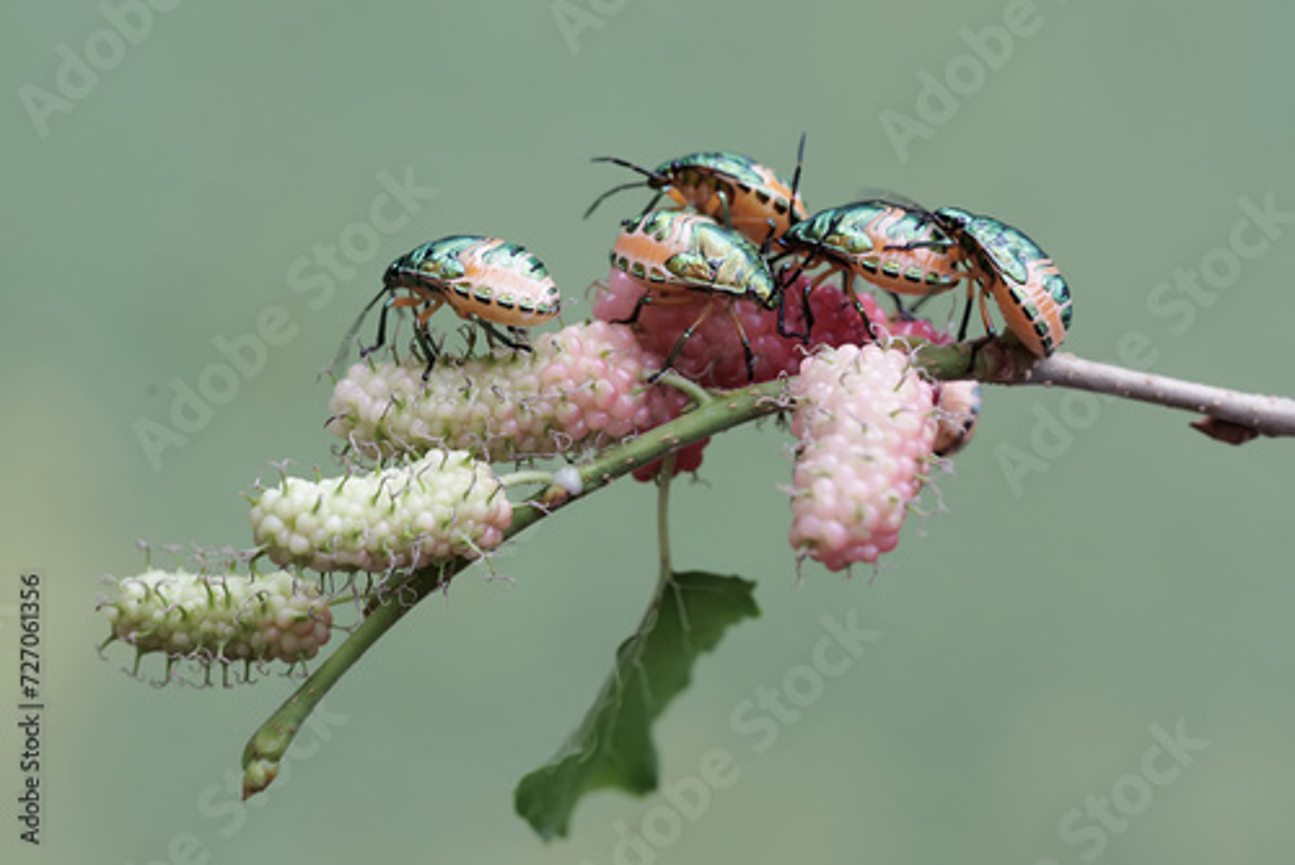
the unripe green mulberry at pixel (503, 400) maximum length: 0.023 m
